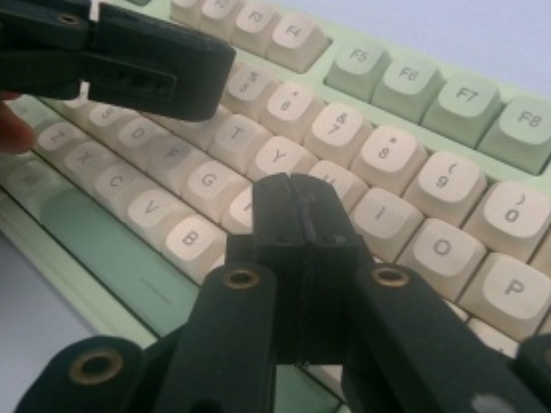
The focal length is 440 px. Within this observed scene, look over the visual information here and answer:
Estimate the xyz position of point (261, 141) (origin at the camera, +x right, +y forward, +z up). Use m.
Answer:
(-0.005, 0.146, 0.022)

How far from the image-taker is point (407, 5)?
0.722 feet

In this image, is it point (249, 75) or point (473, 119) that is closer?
point (473, 119)

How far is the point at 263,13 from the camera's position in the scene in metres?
0.170

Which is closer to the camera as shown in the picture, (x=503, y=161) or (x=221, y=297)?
(x=221, y=297)

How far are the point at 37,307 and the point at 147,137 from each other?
0.077 m

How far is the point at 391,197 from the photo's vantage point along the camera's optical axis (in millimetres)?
127

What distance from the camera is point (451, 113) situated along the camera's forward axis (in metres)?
0.133

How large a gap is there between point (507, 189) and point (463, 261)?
24 millimetres

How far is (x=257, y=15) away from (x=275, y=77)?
3.2 centimetres

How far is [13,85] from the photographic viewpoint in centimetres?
9.9

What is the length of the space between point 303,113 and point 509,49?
0.113m

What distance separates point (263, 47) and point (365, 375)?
13.4cm

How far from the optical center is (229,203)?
13.7 centimetres

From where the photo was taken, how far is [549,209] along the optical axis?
11.4 centimetres

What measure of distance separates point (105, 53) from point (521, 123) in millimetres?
117

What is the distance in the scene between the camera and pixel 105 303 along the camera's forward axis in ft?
0.436

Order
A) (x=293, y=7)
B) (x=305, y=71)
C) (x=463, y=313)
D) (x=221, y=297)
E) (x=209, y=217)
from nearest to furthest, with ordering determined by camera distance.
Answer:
(x=221, y=297)
(x=463, y=313)
(x=209, y=217)
(x=305, y=71)
(x=293, y=7)

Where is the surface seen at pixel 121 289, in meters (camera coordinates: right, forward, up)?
(-0.047, 0.130, -0.025)

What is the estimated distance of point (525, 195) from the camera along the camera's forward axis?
4.60 inches

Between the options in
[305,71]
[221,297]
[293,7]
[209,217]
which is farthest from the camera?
[293,7]

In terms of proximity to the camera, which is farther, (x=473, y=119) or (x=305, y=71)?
(x=305, y=71)

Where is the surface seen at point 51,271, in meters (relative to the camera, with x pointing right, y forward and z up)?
(-0.076, 0.144, -0.022)
